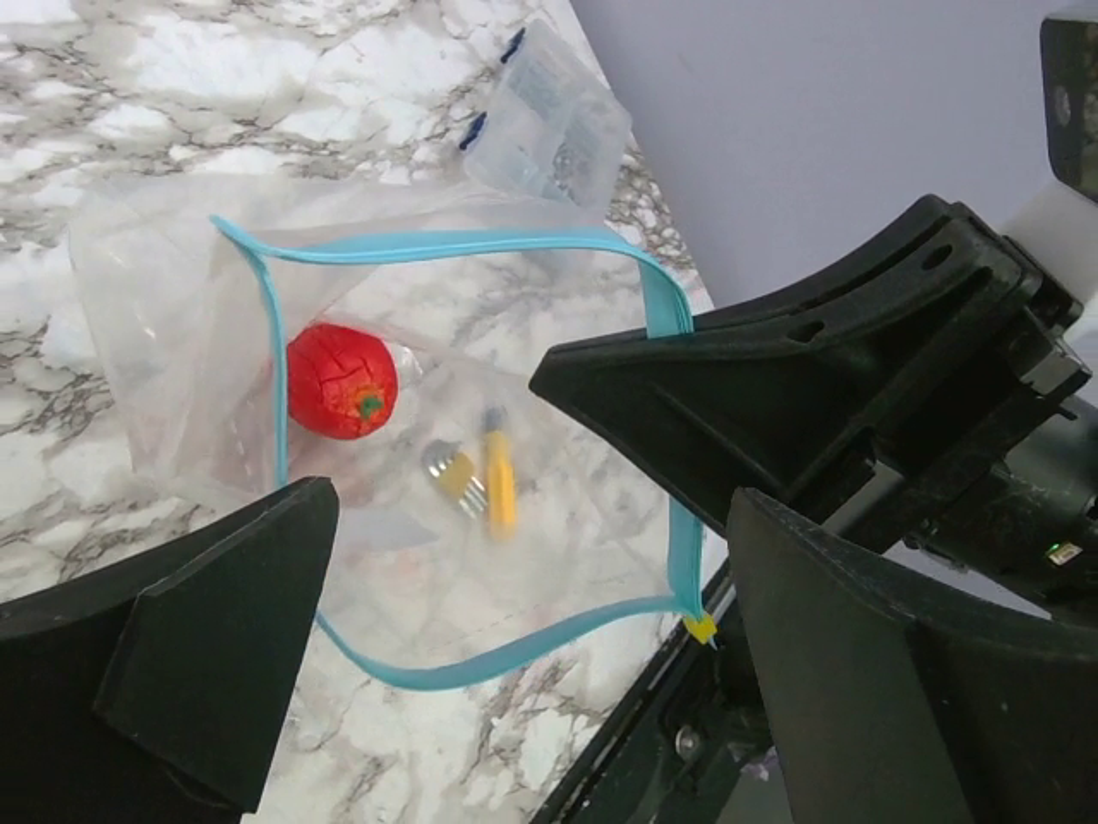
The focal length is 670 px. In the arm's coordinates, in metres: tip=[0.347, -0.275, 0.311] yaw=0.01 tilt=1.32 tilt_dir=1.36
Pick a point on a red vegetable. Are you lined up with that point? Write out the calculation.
Red vegetable: at (340, 368)
Spot straight below the gripper: (185, 600)
Gap right in the image ≈ 0.031 m
Gap up in the image ≈ 0.112 m
Image right, in the arm's axes = (cos(yaw), sin(yaw)) = (cos(0.01), sin(0.01)) = (1.000, 0.010)
Image up, in the arm's axes = (-sin(yaw), cos(yaw)) = (-0.010, 1.000)
Move = gap right * image right + gap up * image up = 0.031 * (1.000, 0.010) + 0.112 * (-0.010, 1.000) = (0.030, 0.112) m
Target = tip + move = (0.347, -0.275) + (0.030, 0.112) = (0.377, -0.163) m
Distance to move = sqrt(0.030^2 + 0.112^2) = 0.116 m
Lined up (within 0.02 m)? 0.116 >= 0.02, so no
